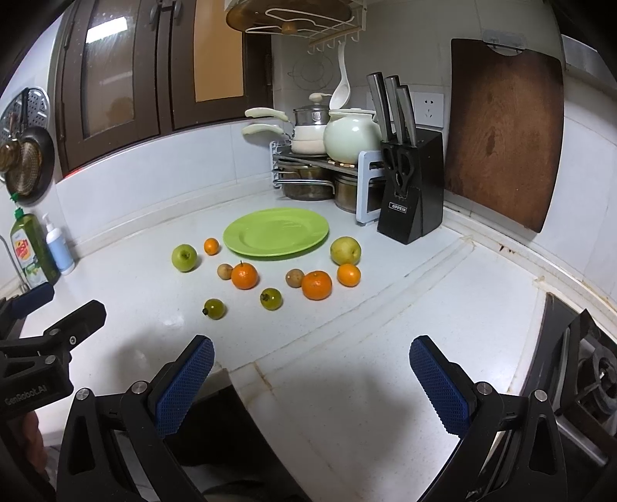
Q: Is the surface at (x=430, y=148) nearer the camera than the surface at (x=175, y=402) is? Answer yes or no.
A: no
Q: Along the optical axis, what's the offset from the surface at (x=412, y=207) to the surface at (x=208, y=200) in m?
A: 0.251 metres
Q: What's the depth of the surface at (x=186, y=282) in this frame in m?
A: 0.375 metres
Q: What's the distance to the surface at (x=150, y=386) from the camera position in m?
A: 0.063 metres
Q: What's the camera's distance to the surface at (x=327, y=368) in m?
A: 0.245 metres
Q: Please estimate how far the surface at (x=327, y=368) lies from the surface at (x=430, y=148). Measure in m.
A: 0.412 metres
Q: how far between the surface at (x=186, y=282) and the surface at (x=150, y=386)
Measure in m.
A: 0.351 metres
